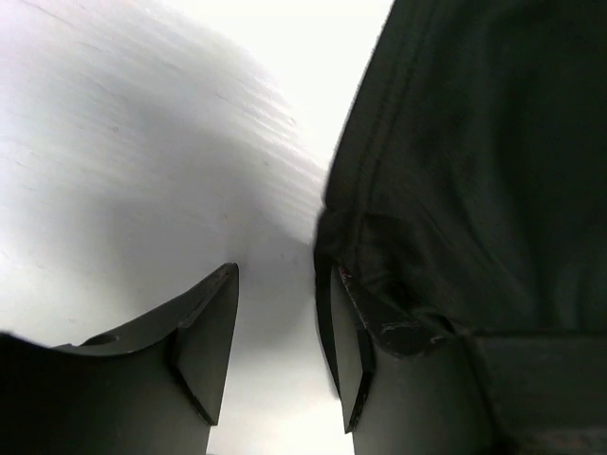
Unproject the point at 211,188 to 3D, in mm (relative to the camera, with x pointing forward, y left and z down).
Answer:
(133, 30, -15)

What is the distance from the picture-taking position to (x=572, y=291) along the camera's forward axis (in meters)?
0.185

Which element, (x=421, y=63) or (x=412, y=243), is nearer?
(x=421, y=63)

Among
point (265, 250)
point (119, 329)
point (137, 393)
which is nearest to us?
point (137, 393)

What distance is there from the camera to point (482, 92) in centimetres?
12.8

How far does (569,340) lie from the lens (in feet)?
0.112

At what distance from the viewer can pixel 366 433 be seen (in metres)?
0.082

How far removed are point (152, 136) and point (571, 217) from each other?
0.178 metres

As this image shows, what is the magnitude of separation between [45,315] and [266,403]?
110mm

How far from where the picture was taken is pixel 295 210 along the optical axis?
0.141m

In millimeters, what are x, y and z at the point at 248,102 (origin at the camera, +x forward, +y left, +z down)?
(121, 16, -42)

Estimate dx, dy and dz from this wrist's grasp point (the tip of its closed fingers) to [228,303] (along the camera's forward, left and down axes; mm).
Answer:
(-11, 20, 10)

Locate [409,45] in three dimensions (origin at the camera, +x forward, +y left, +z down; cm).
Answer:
(11.7, -3.6, -5.9)

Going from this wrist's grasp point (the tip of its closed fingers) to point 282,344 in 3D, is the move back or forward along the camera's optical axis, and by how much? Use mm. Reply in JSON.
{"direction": "forward", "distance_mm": 23}

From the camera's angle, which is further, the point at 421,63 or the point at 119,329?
the point at 421,63

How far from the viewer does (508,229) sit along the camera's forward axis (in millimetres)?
162

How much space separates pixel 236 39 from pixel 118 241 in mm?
83

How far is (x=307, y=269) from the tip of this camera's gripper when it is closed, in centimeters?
1.1

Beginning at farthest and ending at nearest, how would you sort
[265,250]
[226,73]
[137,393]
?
[265,250]
[226,73]
[137,393]

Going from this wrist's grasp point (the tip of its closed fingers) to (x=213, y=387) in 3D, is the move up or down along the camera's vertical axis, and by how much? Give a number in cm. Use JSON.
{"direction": "down", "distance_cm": 3.3}

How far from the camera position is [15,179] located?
0.401 ft

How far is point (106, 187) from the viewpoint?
12.8 cm

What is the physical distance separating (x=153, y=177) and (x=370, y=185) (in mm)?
78

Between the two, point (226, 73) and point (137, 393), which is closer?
point (137, 393)

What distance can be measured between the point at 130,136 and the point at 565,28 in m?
0.148

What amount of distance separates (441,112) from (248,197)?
7.5cm

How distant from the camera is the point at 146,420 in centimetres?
6.9
